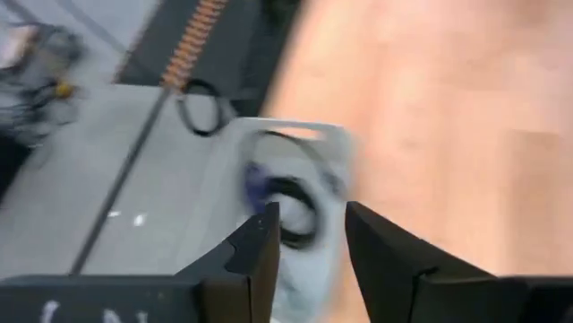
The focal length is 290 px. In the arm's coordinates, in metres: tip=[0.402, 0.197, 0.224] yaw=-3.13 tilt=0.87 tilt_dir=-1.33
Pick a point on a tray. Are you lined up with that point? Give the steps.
Tray: at (228, 170)
Going straight down, the gripper lands at: (356, 280)
Offset right in the image ≈ -0.120 m
Offset up in the image ≈ 0.107 m
Image right, in the arm's axes = (cos(yaw), sin(yaw)) = (cos(-3.13), sin(-3.13)) = (-1.000, -0.012)
Image up, in the arm's axes = (-sin(yaw), cos(yaw)) = (0.012, -1.000)
Move = offset right · image right + offset up · image up = -0.120 · (-1.000, -0.012) + 0.107 · (0.012, -1.000) = (0.121, -0.106) m
Target = tip + move = (0.402, 0.197) + (0.121, -0.106) = (0.523, 0.091) m
Distance to move = √(0.121² + (-0.106)²) = 0.161 m
Lined up (within 0.02 m)? 0.161 ≥ 0.02, so no
